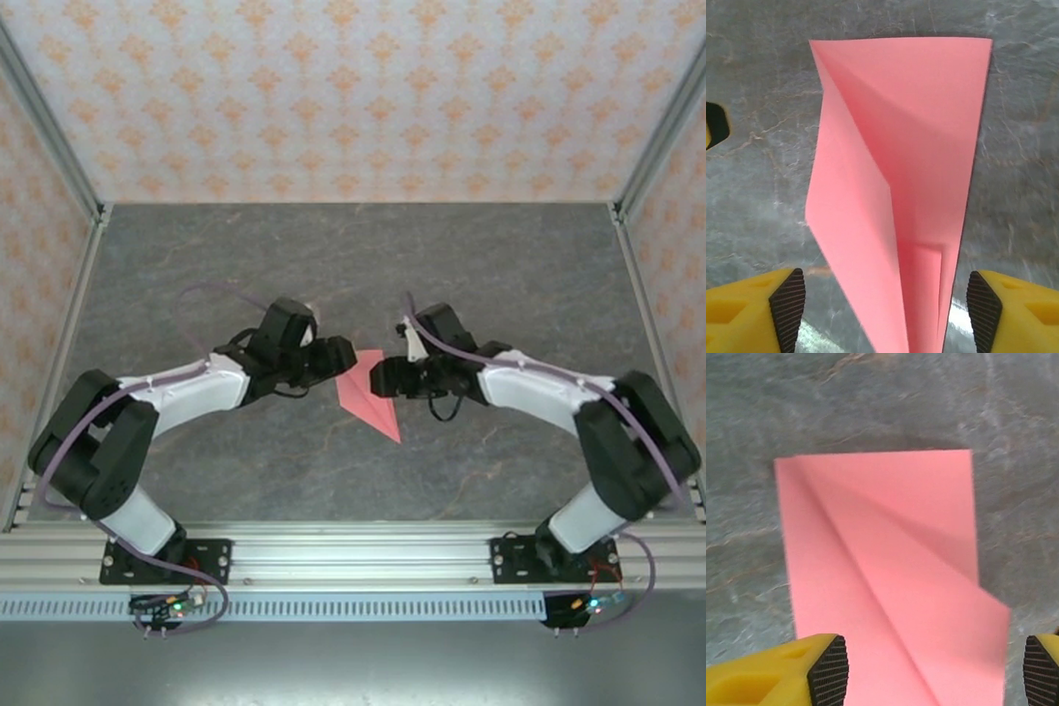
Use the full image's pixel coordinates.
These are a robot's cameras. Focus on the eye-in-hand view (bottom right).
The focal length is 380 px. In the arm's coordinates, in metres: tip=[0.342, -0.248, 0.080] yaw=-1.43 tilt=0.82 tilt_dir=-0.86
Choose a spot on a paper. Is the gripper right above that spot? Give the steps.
Paper: at (901, 568)
Where the gripper would land: (819, 598)
Gap right in the image ≈ 0.037 m
Gap up in the image ≈ 0.007 m
Image right, in the arm's axes = (cos(yaw), sin(yaw)) = (cos(-1.43), sin(-1.43)) = (0.140, -0.990)
Image up, in the arm's axes = (-sin(yaw), cos(yaw)) = (0.990, 0.140)
Move = gap right × image right + gap up × image up = 0.037 × (0.140, -0.990) + 0.007 × (0.990, 0.140) = (0.012, -0.036) m
New position = tip + move = (0.342, -0.248) + (0.012, -0.036) = (0.354, -0.284) m
Length of the move = √(0.012² + (-0.036)²) = 0.038 m
Lined up (within 0.02 m)? 0.038 ≥ 0.02, so no
